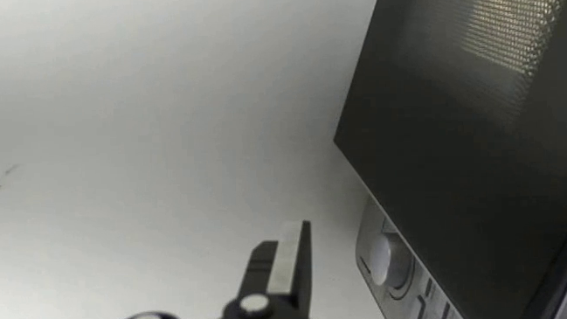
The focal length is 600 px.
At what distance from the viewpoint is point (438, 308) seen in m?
0.284

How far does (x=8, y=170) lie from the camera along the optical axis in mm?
380

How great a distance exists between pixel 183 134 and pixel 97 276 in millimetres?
113

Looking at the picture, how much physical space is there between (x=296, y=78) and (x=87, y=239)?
0.169m

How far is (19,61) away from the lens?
0.360 m

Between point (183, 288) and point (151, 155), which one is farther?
point (183, 288)

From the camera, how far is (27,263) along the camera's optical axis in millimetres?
401

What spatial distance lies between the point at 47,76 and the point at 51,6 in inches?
1.56

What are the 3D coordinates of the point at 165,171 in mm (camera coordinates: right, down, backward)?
(-74, 8, -392)

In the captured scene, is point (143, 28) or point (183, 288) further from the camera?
point (183, 288)

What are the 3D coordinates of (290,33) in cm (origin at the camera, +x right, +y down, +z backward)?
(0.5, -7.8, -37.3)

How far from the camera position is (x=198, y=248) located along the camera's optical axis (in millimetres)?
414

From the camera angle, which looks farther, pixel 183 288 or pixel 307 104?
pixel 183 288

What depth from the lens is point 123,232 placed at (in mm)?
402

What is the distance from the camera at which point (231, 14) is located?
36.5 centimetres

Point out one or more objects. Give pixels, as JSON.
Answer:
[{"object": "door", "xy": [492, 154]}]

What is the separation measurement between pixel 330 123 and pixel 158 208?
12.5 centimetres

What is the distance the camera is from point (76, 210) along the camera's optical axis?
39.3 cm
